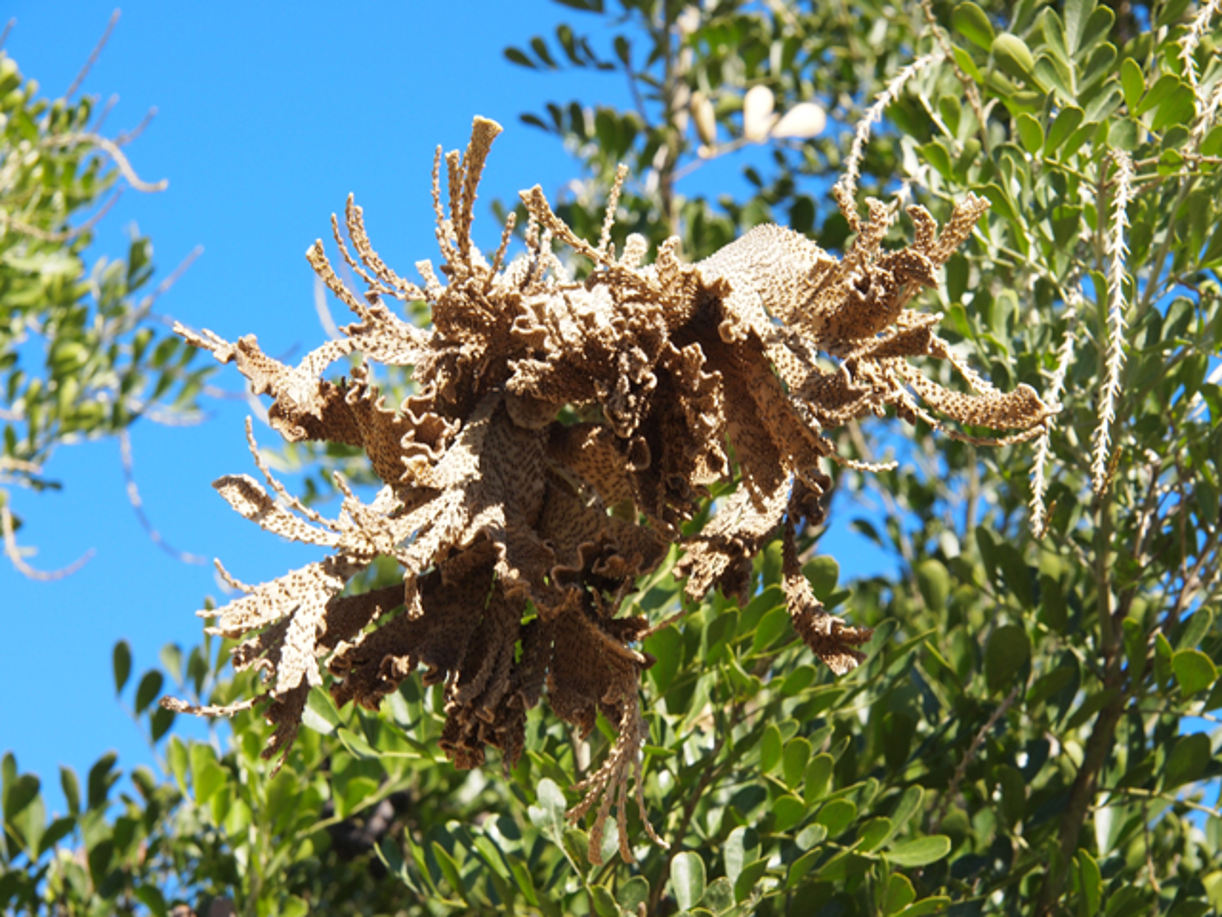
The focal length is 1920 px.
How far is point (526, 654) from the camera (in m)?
0.713
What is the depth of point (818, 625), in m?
0.739
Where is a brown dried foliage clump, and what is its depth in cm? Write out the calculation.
Location: (577, 486)
Edge pixels: (172, 707), (982, 211)
Apparent size = sqrt((982 - 172)^2 + (707 - 211)^2) = 950 px
Actual size: about 35.1 cm
Depth = focal length * actual size / apparent size = 1920 * 35.1 / 950 = 70.9 cm
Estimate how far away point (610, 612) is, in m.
0.703
